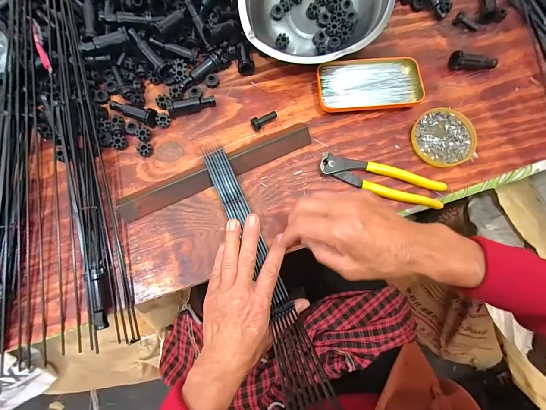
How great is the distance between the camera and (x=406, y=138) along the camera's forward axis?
40.4 cm

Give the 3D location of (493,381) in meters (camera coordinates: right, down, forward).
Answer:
(0.697, 0.558, 0.910)

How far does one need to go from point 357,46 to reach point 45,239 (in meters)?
0.480

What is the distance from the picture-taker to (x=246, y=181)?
387mm

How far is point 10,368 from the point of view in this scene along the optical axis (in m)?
0.618

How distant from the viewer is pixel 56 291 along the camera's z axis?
0.351 metres

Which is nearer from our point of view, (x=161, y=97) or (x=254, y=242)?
(x=254, y=242)

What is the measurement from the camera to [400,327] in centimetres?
47.1

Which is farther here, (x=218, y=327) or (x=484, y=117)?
(x=484, y=117)

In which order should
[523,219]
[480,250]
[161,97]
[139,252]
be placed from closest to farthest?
[480,250]
[139,252]
[161,97]
[523,219]

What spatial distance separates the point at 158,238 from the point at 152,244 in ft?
0.037

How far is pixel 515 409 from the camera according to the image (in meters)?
0.844

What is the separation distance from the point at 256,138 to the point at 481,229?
1.757 feet

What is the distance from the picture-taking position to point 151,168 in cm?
39.3

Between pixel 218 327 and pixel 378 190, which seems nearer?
pixel 218 327

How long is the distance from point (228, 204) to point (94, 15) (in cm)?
32.5

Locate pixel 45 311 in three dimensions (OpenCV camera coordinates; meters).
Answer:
(-0.276, 0.129, 0.349)

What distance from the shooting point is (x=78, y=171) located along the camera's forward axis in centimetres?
36.2

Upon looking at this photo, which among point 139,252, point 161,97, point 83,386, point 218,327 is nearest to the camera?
point 218,327

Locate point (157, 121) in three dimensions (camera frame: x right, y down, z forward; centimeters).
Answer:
(-15.7, -11.4, 39.2)

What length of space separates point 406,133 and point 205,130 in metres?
0.282

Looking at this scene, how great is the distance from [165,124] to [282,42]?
207 millimetres

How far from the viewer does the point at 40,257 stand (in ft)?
1.175
